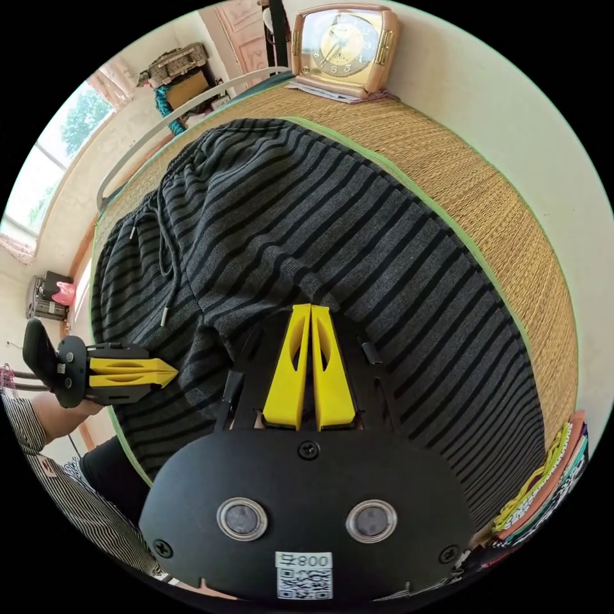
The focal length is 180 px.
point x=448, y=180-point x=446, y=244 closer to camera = point x=446, y=244
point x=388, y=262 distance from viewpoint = 14.9 cm
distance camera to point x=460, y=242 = 13.6 cm
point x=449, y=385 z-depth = 12.4 cm
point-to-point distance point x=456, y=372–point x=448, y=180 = 25.2 cm
